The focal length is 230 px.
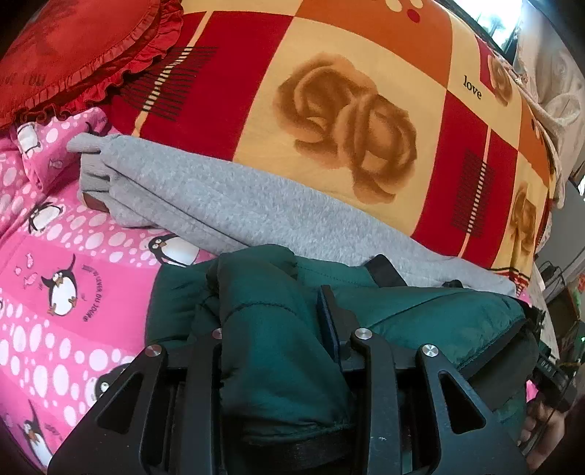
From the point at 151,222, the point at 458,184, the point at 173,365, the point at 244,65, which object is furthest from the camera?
the point at 458,184

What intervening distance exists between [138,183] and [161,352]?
154mm

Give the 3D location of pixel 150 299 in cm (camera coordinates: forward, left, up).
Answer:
(13.0, 9.5, -4.1)

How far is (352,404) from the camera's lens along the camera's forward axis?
0.204 feet

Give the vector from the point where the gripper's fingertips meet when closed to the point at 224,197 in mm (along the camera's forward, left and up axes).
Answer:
(71, 60, 74)

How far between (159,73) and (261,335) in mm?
331

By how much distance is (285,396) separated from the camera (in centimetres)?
6.2

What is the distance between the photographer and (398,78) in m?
0.233

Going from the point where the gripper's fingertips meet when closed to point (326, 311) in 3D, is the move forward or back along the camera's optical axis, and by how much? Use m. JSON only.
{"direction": "back", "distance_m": 0.027}

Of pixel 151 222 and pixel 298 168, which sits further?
pixel 298 168

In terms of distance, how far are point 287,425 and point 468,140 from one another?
1.457 feet

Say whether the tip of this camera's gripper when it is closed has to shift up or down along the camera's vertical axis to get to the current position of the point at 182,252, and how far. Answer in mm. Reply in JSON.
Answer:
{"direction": "up", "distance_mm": 23}

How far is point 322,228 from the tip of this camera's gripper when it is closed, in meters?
0.125

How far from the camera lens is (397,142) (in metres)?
0.262

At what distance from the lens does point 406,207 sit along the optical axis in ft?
0.953

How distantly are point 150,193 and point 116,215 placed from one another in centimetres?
4.8

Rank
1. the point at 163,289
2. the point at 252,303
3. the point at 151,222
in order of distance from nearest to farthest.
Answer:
the point at 252,303, the point at 163,289, the point at 151,222

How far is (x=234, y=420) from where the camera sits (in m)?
0.055

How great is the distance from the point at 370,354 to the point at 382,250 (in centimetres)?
20.6

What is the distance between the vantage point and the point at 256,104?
23.3 centimetres

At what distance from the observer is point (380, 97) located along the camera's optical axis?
242 millimetres

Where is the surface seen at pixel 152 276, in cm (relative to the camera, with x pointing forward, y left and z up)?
(15.7, 11.1, -3.0)

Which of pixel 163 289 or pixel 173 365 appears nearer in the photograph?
pixel 173 365

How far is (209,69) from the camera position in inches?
8.53

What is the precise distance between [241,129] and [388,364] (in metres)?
0.263

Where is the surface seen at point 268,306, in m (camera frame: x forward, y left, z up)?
(0.096, 0.009, -0.029)
